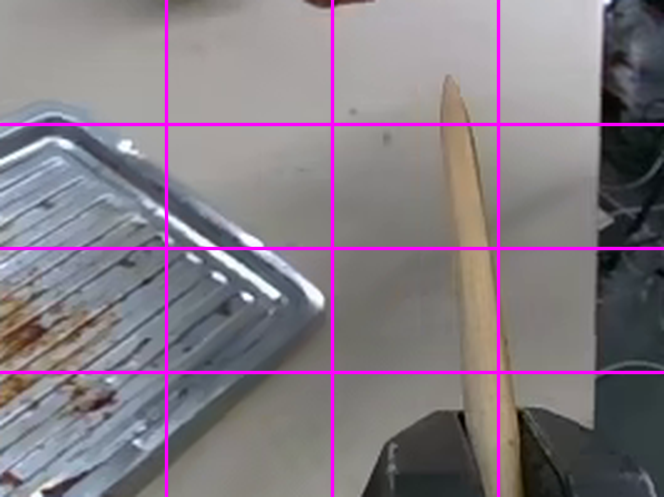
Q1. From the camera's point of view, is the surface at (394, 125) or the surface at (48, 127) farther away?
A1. the surface at (394, 125)

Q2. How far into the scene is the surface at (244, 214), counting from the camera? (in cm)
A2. 38.5 centimeters

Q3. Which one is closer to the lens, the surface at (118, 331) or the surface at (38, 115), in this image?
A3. the surface at (118, 331)

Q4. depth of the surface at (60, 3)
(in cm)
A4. 47.0 centimeters

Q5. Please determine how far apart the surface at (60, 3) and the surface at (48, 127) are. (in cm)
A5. 10.3 centimeters

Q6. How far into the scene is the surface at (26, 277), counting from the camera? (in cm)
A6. 32.8 centimeters

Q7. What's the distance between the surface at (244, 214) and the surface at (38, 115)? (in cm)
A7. 8.6 centimeters

